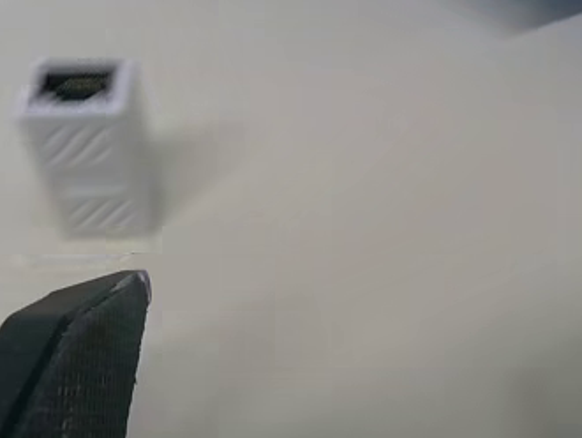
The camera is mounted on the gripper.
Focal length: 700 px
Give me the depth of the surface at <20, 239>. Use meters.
0.152 m or so.
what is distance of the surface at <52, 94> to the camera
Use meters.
About 0.138 m.
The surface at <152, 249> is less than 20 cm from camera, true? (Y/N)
Y
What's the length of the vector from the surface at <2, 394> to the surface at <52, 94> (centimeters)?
Around 8.4 cm, point to point.
